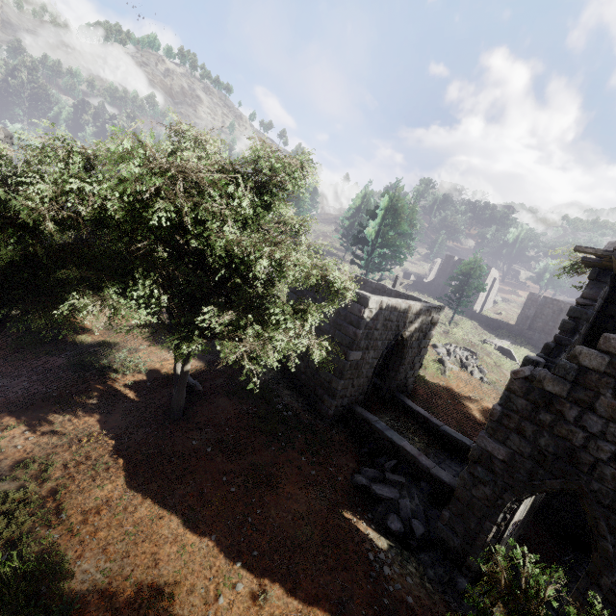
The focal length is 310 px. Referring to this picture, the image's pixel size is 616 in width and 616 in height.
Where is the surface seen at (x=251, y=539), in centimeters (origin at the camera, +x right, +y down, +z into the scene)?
(-129, 532, 707)

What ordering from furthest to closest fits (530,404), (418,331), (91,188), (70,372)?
(418,331) → (70,372) → (530,404) → (91,188)

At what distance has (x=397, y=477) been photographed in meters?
9.89

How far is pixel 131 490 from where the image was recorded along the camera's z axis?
7.19m

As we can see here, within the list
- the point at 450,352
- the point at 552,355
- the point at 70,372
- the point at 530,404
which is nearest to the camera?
the point at 530,404

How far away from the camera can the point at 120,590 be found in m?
5.57

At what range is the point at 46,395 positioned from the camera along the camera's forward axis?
387 inches

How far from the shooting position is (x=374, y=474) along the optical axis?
33.3 ft

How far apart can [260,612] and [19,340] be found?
46.3 feet

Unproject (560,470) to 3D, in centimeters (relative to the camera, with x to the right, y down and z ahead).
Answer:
(555, 356, 677)

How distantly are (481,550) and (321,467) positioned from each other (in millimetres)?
4528

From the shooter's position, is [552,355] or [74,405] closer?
[552,355]

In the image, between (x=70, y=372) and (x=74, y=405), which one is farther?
(x=70, y=372)

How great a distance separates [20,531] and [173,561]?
10.0 feet

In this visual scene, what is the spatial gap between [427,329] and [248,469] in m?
10.1

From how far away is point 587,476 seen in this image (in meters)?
6.45

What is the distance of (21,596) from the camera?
5102 mm

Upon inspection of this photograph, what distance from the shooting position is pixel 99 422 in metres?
9.22

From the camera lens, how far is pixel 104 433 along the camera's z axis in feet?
28.9

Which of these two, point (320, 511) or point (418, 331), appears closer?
point (320, 511)

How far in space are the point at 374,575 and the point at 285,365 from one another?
26.9 ft

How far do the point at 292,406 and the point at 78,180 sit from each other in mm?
9508

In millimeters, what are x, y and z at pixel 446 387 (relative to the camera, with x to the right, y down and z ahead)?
(8254, 4745, 18406)
